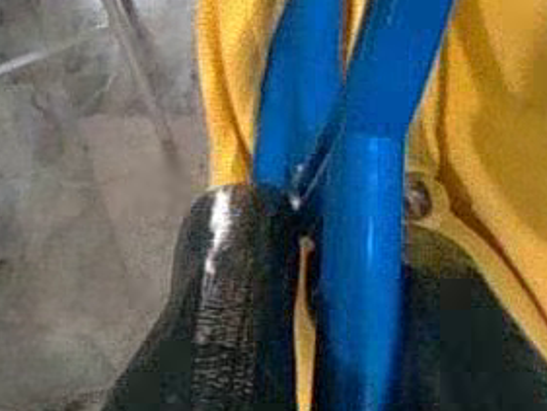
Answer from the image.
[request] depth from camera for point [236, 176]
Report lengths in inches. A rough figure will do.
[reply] 5 in
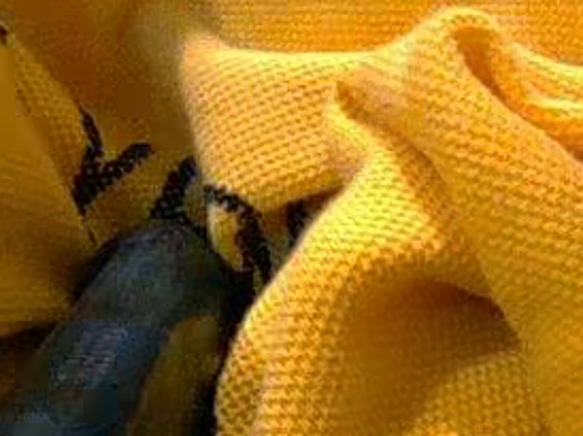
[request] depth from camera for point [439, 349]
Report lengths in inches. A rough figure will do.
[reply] 3 in
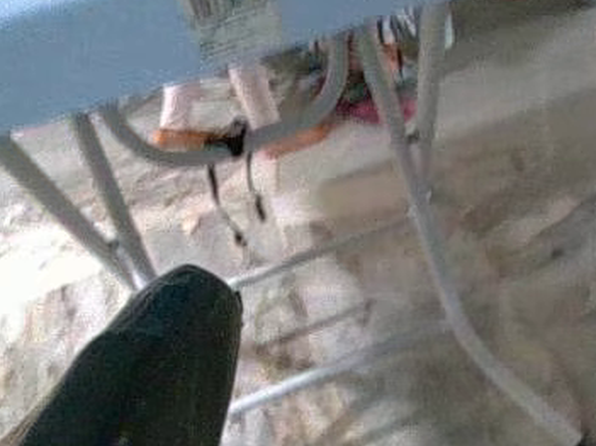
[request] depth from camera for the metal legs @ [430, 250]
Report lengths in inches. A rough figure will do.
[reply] 32 in
